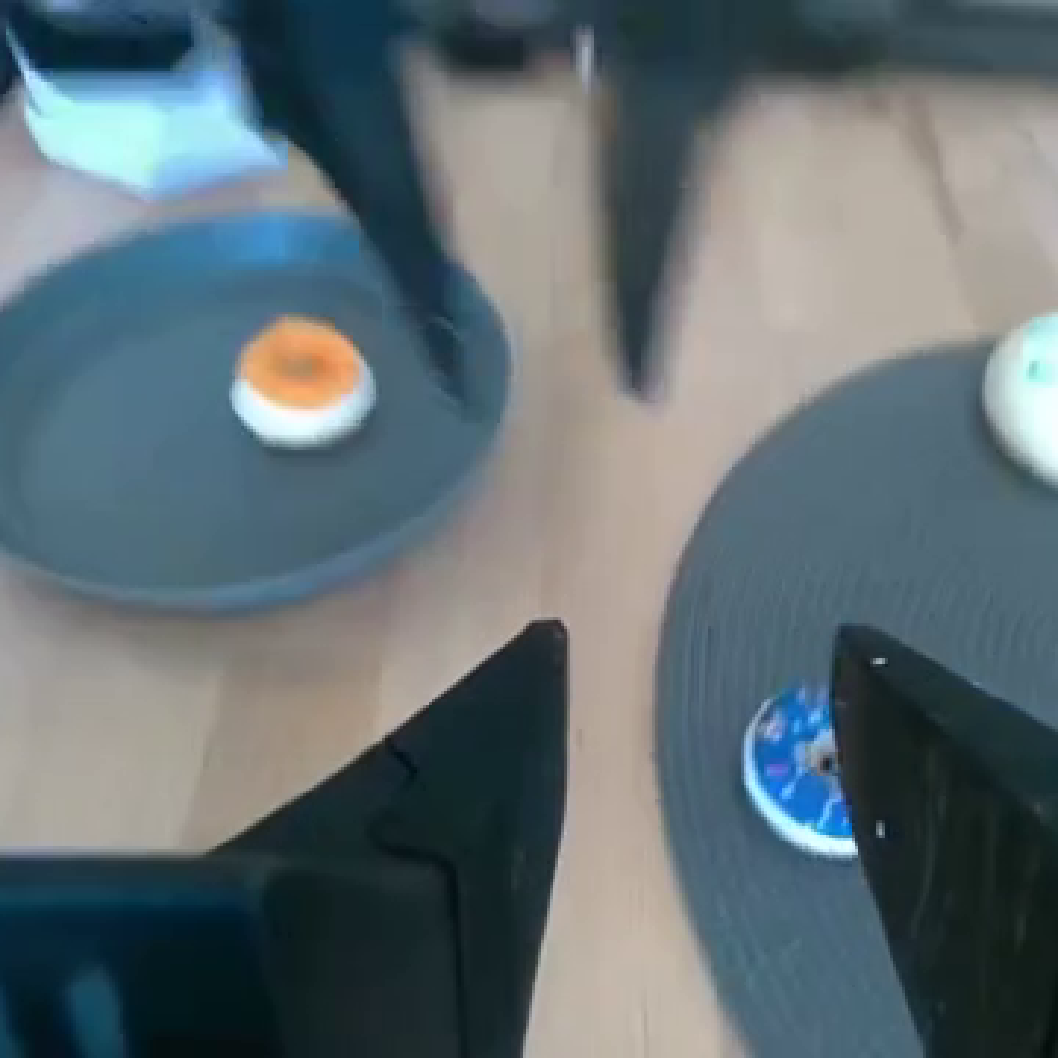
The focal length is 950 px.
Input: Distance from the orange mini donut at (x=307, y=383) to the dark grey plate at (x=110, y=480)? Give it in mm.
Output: 75 mm
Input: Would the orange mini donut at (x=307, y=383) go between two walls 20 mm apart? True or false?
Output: false
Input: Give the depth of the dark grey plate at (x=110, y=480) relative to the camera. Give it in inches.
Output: 12.9 in
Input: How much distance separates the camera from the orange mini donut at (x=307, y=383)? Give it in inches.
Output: 13.3 in
